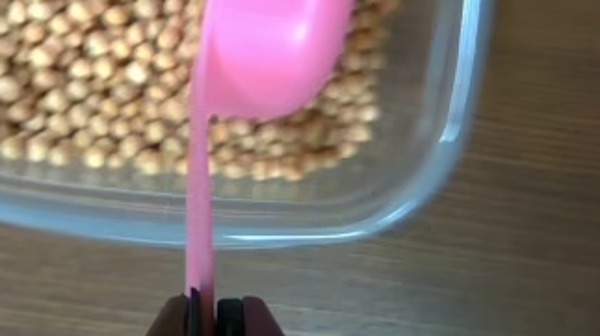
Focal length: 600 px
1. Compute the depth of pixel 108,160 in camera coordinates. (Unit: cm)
16.7 centimetres
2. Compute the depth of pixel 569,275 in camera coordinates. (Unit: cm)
29.2 centimetres
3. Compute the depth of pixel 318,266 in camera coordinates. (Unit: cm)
25.0 centimetres
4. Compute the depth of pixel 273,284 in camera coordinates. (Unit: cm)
24.5 centimetres
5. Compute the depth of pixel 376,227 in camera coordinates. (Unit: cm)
17.5 centimetres
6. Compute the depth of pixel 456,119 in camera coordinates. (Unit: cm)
17.3 centimetres
